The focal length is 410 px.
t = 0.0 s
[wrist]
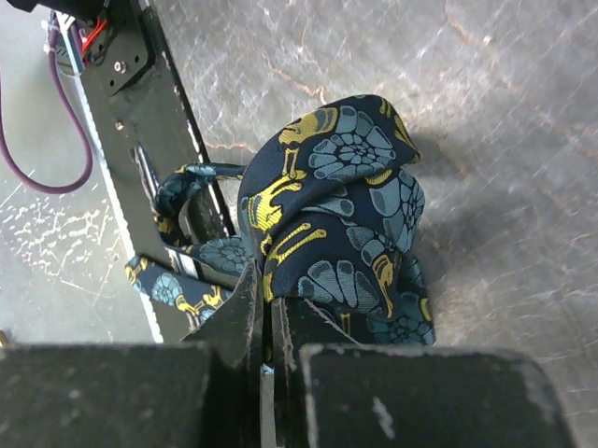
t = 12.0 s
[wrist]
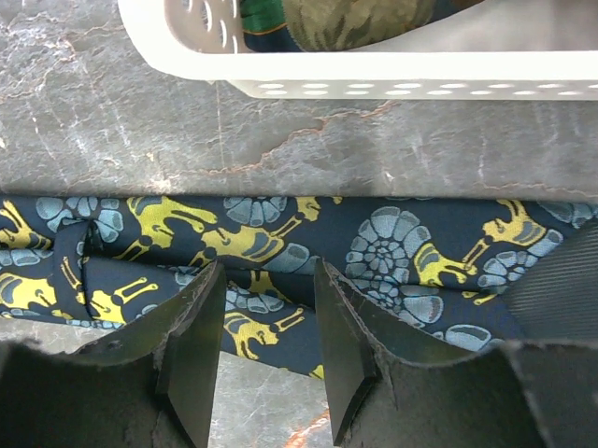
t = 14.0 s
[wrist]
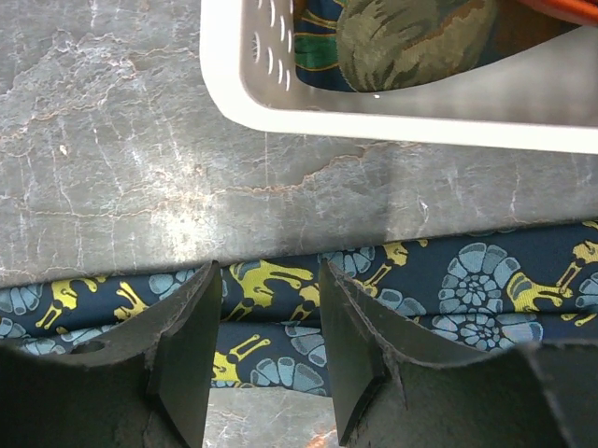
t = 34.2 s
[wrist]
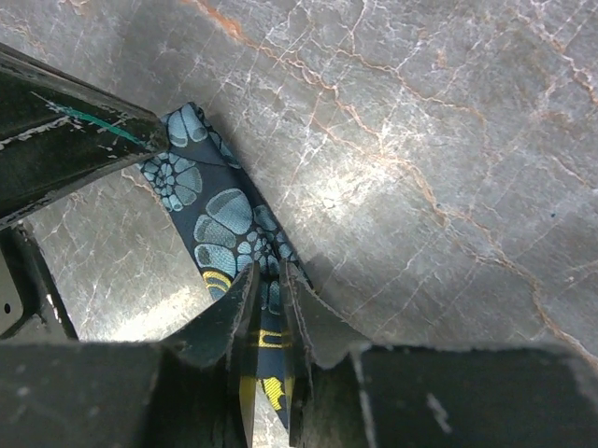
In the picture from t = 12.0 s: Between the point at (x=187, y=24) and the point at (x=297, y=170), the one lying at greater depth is the point at (x=297, y=170).
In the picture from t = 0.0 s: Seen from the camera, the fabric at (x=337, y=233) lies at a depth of 12.8 cm.
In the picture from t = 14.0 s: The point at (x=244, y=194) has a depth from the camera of 19.1 cm.
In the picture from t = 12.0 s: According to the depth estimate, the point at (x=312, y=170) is 17.4 cm from the camera.
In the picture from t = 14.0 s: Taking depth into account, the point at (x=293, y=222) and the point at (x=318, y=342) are 5.6 cm apart.
